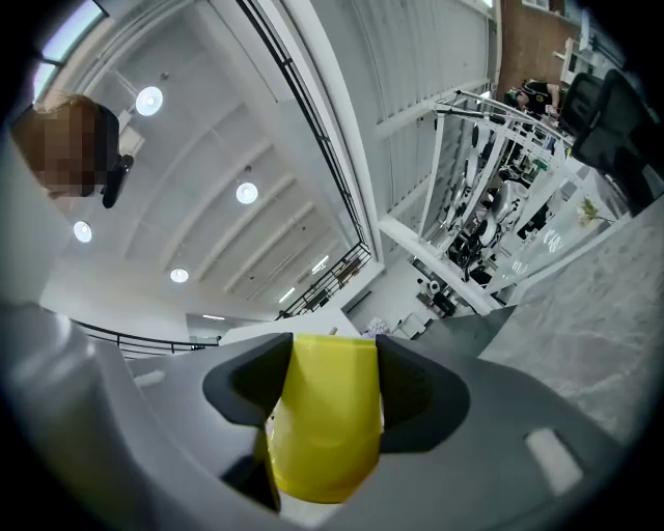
**Question:** Compare the depth of pixel (x=313, y=297) and pixel (x=312, y=150); which is closer to the camera?
**Answer:** Pixel (x=312, y=150)

**Question:** Camera-to-pixel (x=267, y=170) range? Report lengths in centimetres.
**Answer:** Around 454 cm

**Question:** I want to know how far pixel (x=267, y=170) is from pixel (x=406, y=328). Report lengths in centimetres.
**Answer:** Around 696 cm

**Question:** Tell me the distance from the camera to pixel (x=369, y=308). Report lengths in centimetres.
**Answer:** Around 536 cm

**Question:** What is the distance between the camera and pixel (x=406, y=328)? Report lengths in centimetres.
**Answer:** Around 473 cm

**Question:** what depth is pixel (x=224, y=213) at
Report lengths in centimetres.
**Answer:** Around 468 cm

